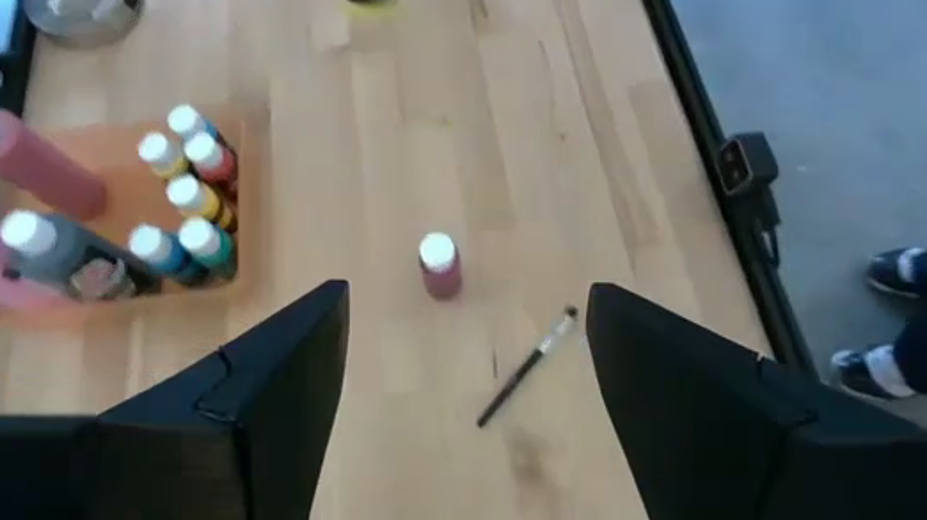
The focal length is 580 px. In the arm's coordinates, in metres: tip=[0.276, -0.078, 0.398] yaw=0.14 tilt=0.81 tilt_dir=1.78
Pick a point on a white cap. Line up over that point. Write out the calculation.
White cap: pixel (27, 233)
Going straight down, the gripper lands at: (464, 446)
Offset right in the picture ≈ -0.306 m
Offset up in the picture ≈ 0.132 m
Picture right, in the arm's axes = (cos(yaw), sin(yaw)) = (cos(0.14), sin(0.14)) = (0.990, 0.140)
Picture up, in the arm's axes = (-sin(yaw), cos(yaw)) = (-0.140, 0.990)
Move = offset right × picture right + offset up × picture up = -0.306 × (0.990, 0.140) + 0.132 × (-0.140, 0.990) = (-0.321, 0.088) m
New position = tip + move = (0.276, -0.078) + (-0.321, 0.088) = (-0.045, 0.010) m
Length of the move = √((-0.321)² + 0.088²) = 0.333 m
Lined up before the move (within 0.02 m)? 0.333 ≥ 0.02, so no
